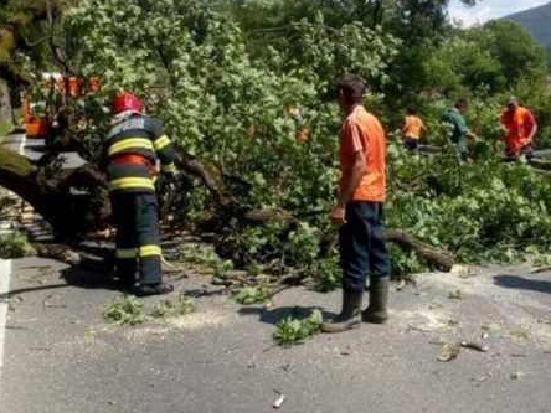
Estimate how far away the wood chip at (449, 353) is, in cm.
507.0
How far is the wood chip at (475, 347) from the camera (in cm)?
519.1
